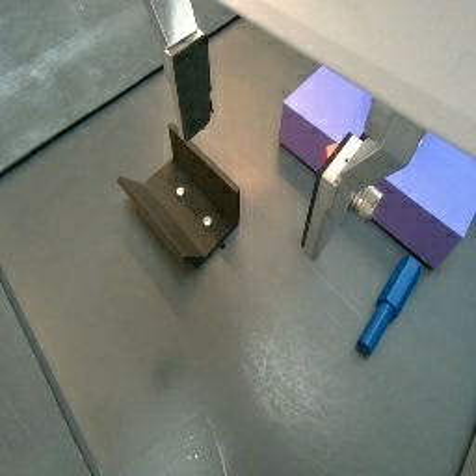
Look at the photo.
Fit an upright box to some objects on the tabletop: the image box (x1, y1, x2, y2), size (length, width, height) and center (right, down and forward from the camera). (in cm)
- blue plastic peg: [357, 257, 420, 355], [10.1, 2.2, 2.1], [15.6, 5.3, 30.4] cm
- black metal bracket: [117, 125, 240, 266], [11.9, 8.8, 4.7], [-7.0, -3.4, 34.2] cm

